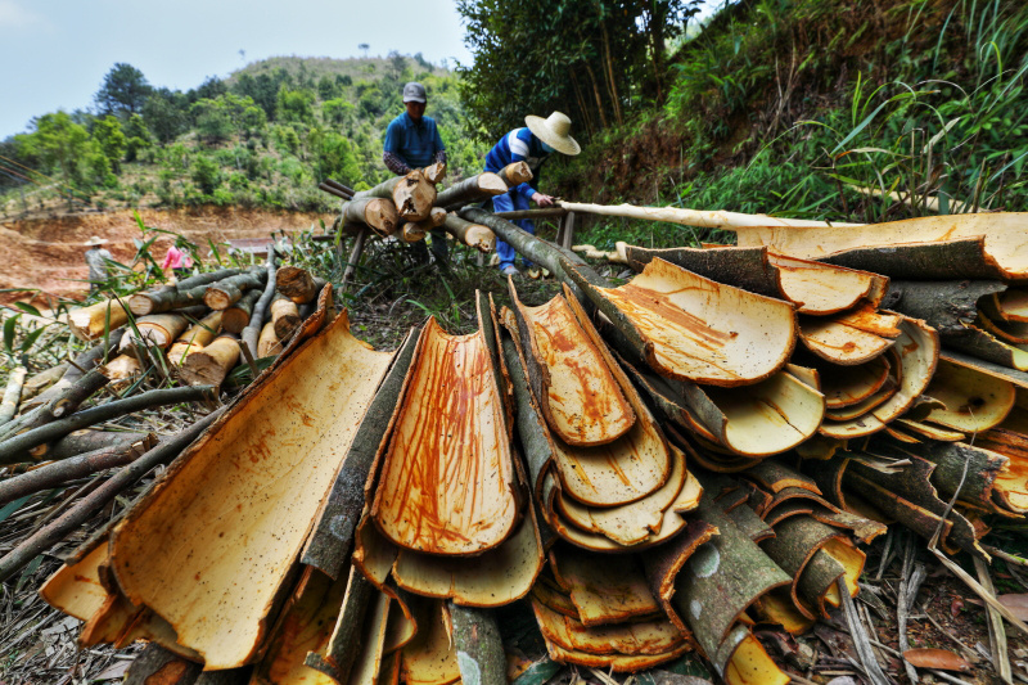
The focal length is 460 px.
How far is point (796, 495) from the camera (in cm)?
145.5
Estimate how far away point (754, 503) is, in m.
1.512
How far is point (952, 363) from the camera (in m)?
1.617
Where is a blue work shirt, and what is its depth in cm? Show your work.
Location: (518, 153)
Edges: (509, 133), (533, 193)
Size in the image = √((533 - 509)² + (193 - 133)²) = 65 px
Real size ≈ 60.7 cm
Distance = focal length × real size / size in the image = 460 × 60.7 / 65 = 429.6 cm
